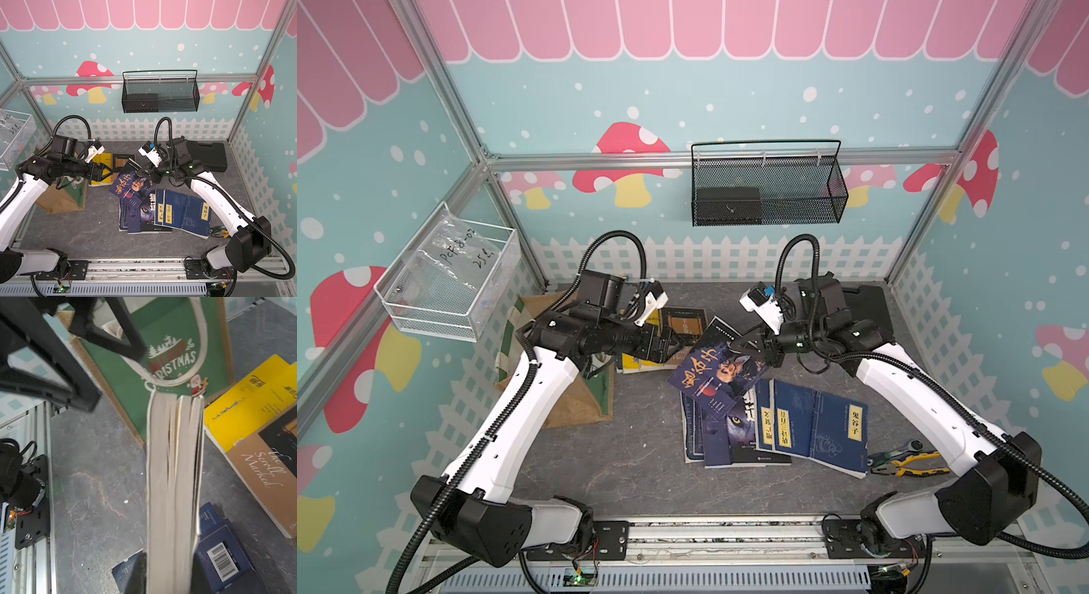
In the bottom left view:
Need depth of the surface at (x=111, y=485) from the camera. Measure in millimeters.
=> 478 millimetres
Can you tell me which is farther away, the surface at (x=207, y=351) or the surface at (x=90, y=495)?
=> The surface at (x=90, y=495)
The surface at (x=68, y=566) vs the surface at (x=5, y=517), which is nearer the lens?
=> The surface at (x=68, y=566)
